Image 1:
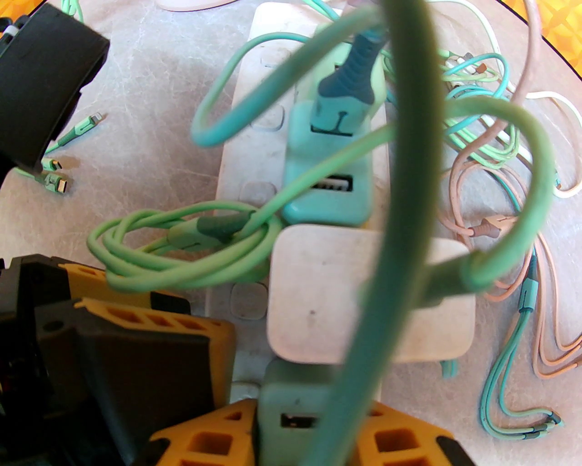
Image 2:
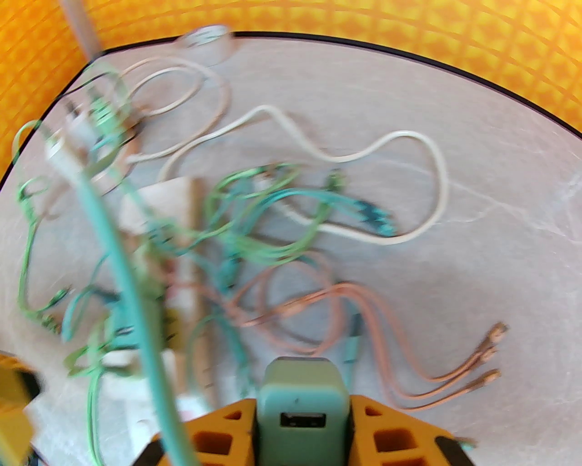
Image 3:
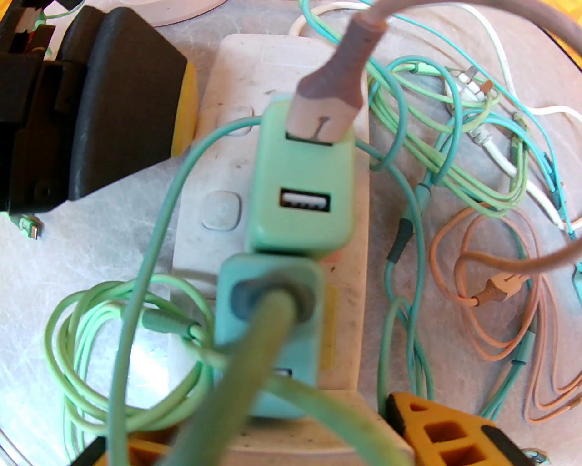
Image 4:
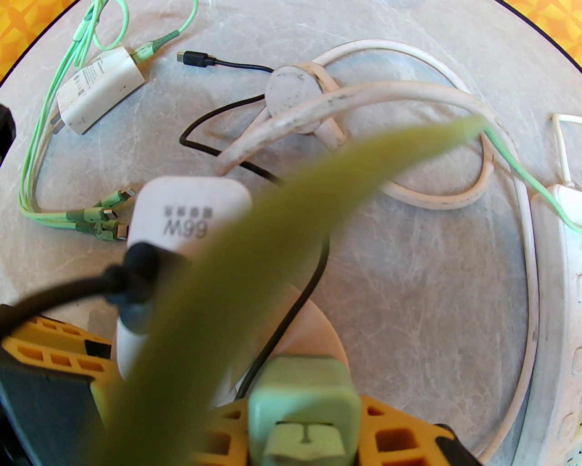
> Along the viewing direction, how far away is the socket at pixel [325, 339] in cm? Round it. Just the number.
10
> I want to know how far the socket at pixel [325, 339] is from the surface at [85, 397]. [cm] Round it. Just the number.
8
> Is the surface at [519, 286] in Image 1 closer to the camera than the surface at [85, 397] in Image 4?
no
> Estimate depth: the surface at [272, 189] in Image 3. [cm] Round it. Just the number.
7
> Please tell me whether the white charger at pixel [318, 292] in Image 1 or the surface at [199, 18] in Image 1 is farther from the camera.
surface at [199, 18] in Image 1
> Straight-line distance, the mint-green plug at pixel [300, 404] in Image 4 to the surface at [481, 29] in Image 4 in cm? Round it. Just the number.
34
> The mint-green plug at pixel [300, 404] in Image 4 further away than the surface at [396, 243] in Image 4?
no
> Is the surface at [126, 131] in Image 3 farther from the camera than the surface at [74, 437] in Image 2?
no
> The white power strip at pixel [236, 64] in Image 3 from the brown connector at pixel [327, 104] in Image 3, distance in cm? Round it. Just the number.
10
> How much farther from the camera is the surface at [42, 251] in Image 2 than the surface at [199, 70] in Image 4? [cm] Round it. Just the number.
12
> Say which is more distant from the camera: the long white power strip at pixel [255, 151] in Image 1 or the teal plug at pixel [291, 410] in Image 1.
long white power strip
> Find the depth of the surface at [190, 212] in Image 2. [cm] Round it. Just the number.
26
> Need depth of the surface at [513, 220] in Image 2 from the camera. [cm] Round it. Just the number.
27
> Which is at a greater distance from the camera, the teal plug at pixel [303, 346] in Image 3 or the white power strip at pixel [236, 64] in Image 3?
white power strip
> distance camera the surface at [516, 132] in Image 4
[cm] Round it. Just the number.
16
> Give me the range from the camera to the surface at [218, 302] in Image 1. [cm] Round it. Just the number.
12
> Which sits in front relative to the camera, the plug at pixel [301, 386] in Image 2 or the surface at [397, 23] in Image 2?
plug at pixel [301, 386] in Image 2
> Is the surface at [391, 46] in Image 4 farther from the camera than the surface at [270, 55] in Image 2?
no
